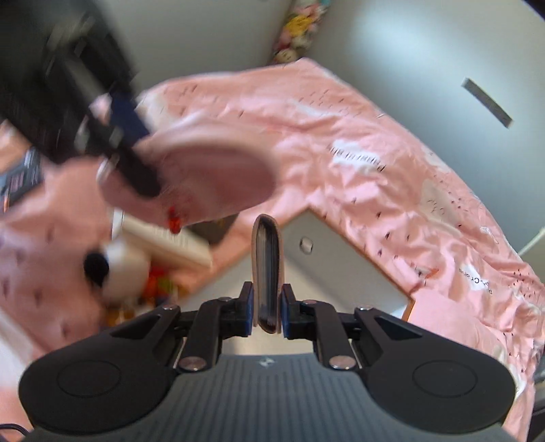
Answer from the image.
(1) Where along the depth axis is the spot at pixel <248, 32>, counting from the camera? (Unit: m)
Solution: Roughly 1.454 m.
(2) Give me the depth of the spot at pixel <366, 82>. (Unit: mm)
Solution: The depth is 1636 mm.
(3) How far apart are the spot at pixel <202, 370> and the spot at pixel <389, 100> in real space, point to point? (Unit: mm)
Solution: Somewhere around 2062 mm.
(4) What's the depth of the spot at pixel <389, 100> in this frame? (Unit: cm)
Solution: Roughly 159.9 cm.
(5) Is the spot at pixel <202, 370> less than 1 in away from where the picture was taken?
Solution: no
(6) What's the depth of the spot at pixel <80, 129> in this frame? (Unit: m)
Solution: That's 0.073 m.
